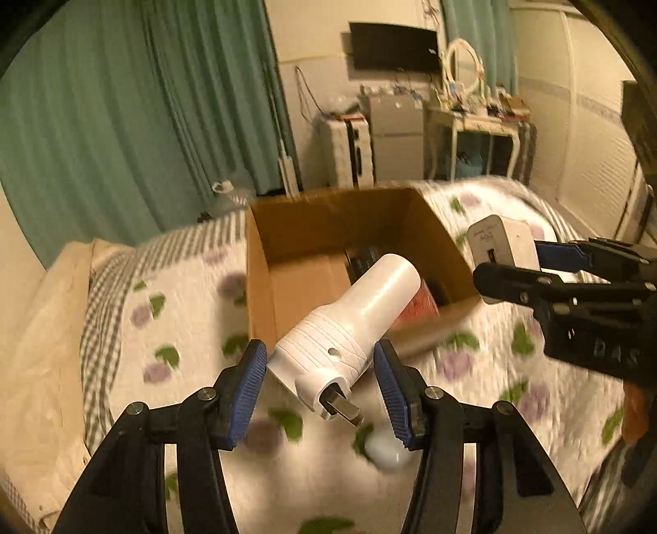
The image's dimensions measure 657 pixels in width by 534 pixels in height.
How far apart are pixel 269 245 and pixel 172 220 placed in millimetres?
1527

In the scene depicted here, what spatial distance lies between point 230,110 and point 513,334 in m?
2.170

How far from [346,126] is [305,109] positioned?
50.2cm

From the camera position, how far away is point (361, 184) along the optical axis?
5.567 feet

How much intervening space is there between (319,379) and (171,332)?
0.970 feet

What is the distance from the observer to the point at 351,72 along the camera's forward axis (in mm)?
1427

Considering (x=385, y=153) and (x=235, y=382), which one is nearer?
(x=235, y=382)

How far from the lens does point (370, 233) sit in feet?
1.191

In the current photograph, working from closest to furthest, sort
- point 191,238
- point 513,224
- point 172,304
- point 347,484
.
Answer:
1. point 513,224
2. point 347,484
3. point 172,304
4. point 191,238

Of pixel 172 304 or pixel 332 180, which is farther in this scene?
pixel 332 180

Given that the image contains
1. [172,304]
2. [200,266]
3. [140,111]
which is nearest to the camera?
[172,304]

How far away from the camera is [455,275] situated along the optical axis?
254mm

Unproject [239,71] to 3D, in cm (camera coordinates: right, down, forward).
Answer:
(-60.9, -161.5, 137.3)

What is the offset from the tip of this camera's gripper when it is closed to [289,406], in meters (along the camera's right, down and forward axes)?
(-0.030, 0.098, 0.114)

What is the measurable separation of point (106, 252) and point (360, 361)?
0.727 meters

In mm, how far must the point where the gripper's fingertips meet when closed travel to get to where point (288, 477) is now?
150

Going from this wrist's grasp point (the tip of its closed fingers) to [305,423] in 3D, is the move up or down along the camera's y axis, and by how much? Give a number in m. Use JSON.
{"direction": "down", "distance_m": 0.108}

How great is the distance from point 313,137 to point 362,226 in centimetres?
181.2

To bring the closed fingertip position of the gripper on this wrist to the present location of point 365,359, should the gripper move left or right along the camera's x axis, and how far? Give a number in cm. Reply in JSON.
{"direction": "right", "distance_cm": 2.3}

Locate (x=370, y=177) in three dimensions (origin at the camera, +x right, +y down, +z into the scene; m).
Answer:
(0.368, -0.737, 1.665)

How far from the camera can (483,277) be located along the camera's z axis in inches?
4.60

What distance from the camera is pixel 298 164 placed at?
6.478 ft

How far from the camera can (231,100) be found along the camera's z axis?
152.1 cm

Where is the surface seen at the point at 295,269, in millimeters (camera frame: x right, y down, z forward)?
(-33, -16, 361)

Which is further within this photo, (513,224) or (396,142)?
(396,142)

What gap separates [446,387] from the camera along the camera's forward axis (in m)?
0.241

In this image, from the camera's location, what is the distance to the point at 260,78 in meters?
1.451
